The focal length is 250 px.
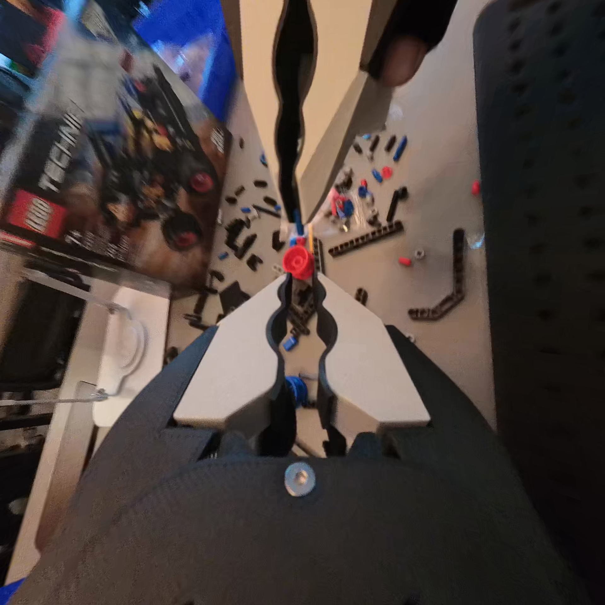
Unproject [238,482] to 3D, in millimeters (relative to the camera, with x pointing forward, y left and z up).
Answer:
(49, 12, -35)

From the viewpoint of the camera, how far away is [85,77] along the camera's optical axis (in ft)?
0.780

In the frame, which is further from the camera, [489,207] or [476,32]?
[476,32]

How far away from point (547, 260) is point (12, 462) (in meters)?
2.349

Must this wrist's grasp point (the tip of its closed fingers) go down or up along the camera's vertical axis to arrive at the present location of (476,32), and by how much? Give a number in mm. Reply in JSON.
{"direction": "up", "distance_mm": 223}

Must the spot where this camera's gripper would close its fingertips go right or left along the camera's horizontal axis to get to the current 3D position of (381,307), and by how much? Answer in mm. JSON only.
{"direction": "right", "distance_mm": 68}

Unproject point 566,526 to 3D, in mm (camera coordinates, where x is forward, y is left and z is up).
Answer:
(128, -133, -113)

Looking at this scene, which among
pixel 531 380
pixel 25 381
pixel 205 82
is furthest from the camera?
pixel 25 381

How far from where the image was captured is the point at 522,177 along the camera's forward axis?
0.573 ft

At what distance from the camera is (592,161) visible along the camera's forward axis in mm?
157

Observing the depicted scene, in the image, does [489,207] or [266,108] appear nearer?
[266,108]

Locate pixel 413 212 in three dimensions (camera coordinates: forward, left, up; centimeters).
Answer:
(22.7, -9.9, 8.1)

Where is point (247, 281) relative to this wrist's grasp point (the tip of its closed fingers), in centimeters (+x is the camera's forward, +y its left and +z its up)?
(15.7, 6.7, 1.0)

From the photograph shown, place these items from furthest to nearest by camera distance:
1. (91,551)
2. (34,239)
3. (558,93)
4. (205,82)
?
(205,82)
(34,239)
(558,93)
(91,551)

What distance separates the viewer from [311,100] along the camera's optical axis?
0.101 meters

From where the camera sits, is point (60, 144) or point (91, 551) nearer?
point (91, 551)

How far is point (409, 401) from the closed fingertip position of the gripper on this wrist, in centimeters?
9.8

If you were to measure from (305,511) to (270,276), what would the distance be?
0.260 metres

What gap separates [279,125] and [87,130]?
241 mm

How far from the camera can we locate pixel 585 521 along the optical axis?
125mm

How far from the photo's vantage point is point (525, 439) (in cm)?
14.5

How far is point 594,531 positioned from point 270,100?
25.4cm

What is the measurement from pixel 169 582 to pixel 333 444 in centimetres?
19.6

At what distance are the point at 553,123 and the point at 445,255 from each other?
0.344ft

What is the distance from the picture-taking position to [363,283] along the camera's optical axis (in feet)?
0.769

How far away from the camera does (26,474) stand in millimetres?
1459

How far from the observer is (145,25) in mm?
463
